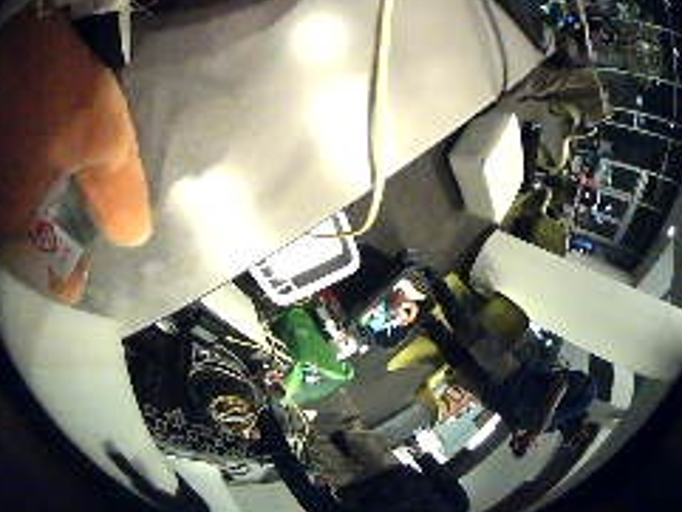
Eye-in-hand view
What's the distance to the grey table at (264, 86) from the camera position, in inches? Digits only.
3.4
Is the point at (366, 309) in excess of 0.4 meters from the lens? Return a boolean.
True
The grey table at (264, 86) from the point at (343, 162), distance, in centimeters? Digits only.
7.2
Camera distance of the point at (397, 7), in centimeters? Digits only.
7.8
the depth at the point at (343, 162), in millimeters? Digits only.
135
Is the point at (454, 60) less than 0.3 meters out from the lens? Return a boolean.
True
